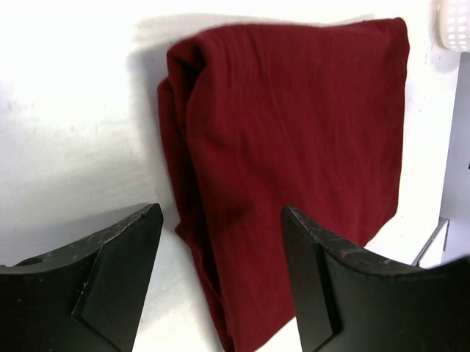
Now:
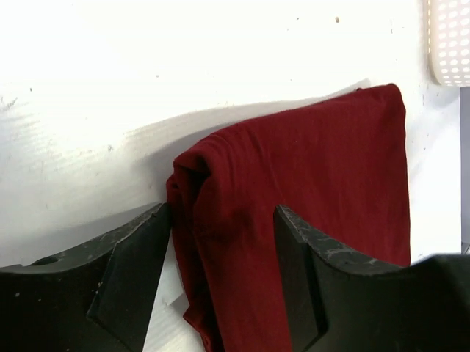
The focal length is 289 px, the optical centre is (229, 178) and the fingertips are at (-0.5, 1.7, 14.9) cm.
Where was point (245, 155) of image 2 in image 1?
[244, 59]
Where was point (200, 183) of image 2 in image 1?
[194, 77]
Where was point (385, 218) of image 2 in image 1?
[379, 160]
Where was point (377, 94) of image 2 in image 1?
[383, 26]
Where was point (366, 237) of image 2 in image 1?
[359, 177]
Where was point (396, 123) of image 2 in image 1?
[399, 61]
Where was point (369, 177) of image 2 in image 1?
[368, 116]
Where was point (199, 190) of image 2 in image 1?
[193, 85]
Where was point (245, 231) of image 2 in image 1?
[241, 145]
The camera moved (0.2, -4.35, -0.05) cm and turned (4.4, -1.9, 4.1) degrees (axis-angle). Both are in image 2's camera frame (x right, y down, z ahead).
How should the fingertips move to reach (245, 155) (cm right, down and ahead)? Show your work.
Match in image 1: (244, 59)
Lens distortion: small
Corrected for the turn = (244, 59) rotated by (-4.4, 1.9, -4.1) degrees = (246, 83)
Shift in y = 83 - 155 = -72 px
Pixels from centre = 83 - 178 = -95 px
Depth = (focal length * move down - pixels from centre * move ahead) / shift = (289 * (-4.35) - (-95) * (-0.05)) / (-72) = (-1257.15 - 4.75) / (-72) = -1261.9 / (-72) = 17.5 cm
Right of the camera = (x - centre x) * depth / focal length = (245 - 229) * 17.5 / 289 = 1.0 cm
Down from the camera = (y - centre y) * depth / focal length = (155 - 178) * 17.5 / 289 = -1.4 cm
Offset = (right, down, depth) - fingertips = (1.0, -1.4, 17.5) - (-0.5, 1.7, 14.9) = (1.5, -3.1, 2.6) cm
Between the fingers? no
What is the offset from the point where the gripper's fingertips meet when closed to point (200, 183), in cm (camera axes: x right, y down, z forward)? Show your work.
Match in image 1: (194, 77)
Lens distortion: small
Corrected for the turn = (194, 77) rotated by (-4.4, 1.9, -4.1) degrees = (198, 104)
Shift in y = 104 - 183 = -79 px
Pixels from centre = 104 - 178 = -74 px
Depth = (focal length * move down - pixels from centre * move ahead) / shift = (289 * (-4.35) - (-74) * (-0.05)) / (-79) = (-1257.15 - 3.7) / (-79) = -1260.85 / (-79) = 16.0 cm
Right of the camera = (x - centre x) * depth / focal length = (200 - 229) * 16.0 / 289 = -1.6 cm
Down from the camera = (y - centre y) * depth / focal length = (183 - 178) * 16.0 / 289 = 0.3 cm
Offset = (right, down, depth) - fingertips = (-1.6, 0.3, 16.0) - (-0.5, 1.7, 14.9) = (-1.1, -1.4, 1.1) cm
Between the fingers? no
